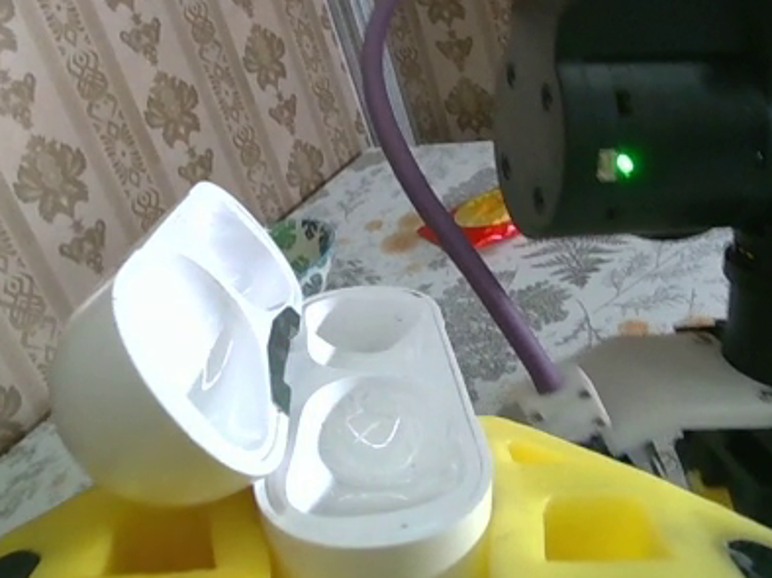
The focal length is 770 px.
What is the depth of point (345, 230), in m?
0.745
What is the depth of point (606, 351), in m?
0.241
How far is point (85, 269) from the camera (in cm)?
64.3
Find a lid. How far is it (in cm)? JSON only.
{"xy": [159, 381], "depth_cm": 6.0}
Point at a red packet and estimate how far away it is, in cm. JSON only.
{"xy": [482, 218], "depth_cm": 64.1}
